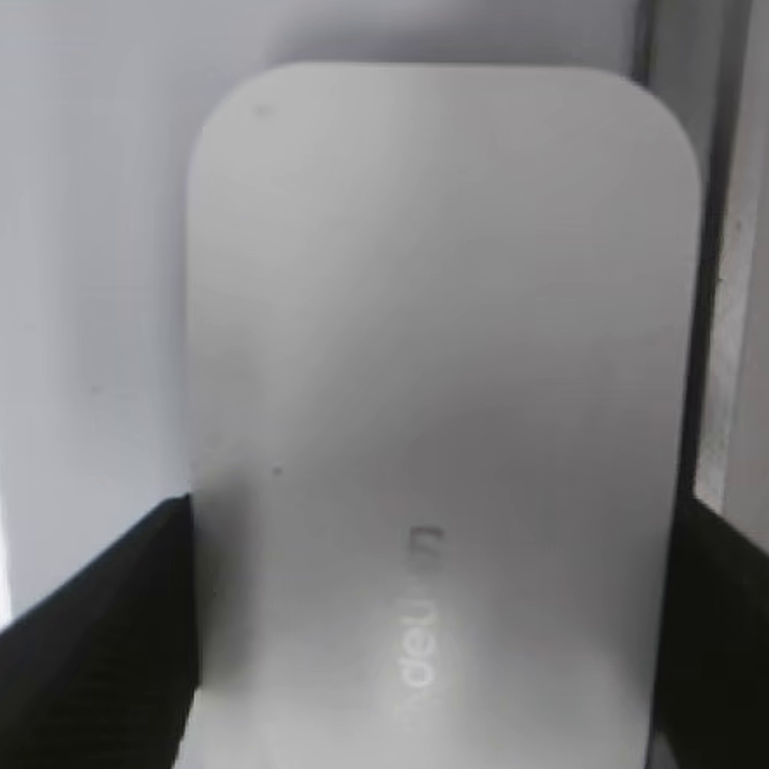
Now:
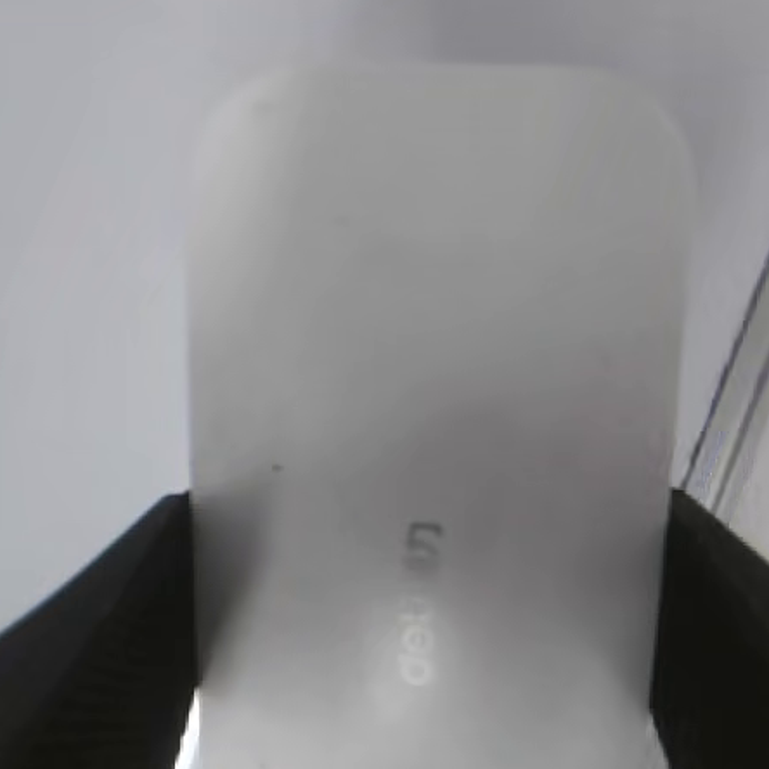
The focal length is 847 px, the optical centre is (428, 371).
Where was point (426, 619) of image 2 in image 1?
moved
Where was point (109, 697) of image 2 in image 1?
on the gripper
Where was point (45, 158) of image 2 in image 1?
out of view
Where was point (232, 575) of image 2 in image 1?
moved
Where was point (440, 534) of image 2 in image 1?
moved
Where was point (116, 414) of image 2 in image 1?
out of view
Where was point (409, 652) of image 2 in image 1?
moved
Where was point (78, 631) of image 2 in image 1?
on the gripper
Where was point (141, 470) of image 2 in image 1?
out of view
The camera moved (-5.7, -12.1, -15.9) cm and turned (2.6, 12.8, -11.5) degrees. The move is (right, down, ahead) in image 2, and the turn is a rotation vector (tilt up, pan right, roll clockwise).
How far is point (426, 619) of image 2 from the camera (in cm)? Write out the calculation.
In image 1: it moved, so can't triangulate
Depth by eye: about 10.6 cm
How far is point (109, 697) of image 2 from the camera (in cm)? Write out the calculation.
In image 1: it moves with the camera, so can't triangulate
Depth by eye: about 8.3 cm
